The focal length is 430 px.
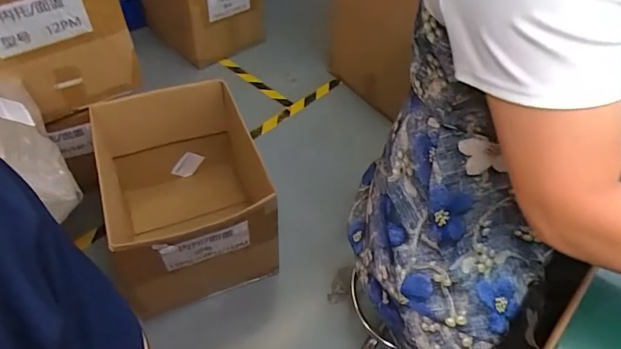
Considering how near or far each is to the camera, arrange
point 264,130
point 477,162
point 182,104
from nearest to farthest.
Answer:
1. point 477,162
2. point 182,104
3. point 264,130

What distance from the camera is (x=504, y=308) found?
1.963 ft

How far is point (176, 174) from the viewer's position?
135.8cm

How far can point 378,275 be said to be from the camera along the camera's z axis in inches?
27.67

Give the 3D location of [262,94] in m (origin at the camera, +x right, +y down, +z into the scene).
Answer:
(-0.195, -0.322, 1.739)

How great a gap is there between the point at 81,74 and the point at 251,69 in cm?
90.0

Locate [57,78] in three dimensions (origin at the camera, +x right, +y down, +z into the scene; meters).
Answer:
(-0.575, -0.219, 0.985)

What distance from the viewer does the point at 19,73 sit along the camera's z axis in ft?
3.105

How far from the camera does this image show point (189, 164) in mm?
1343

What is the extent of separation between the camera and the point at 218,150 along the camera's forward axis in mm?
1297

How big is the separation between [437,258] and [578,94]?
32.9 centimetres

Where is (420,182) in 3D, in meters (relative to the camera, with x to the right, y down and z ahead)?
(0.157, 0.012, 0.618)

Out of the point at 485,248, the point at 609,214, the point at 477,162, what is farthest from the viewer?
the point at 485,248

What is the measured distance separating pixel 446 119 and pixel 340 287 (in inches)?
29.78

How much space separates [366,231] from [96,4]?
727 millimetres

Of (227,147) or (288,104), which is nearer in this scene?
(227,147)

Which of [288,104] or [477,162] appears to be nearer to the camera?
[477,162]

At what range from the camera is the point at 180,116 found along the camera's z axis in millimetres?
1232

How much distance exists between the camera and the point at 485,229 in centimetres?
61.4

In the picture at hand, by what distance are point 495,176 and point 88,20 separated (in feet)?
2.827

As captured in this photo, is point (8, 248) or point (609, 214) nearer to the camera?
point (8, 248)

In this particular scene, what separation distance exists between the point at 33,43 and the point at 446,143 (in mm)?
842

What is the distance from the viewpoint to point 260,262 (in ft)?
3.703
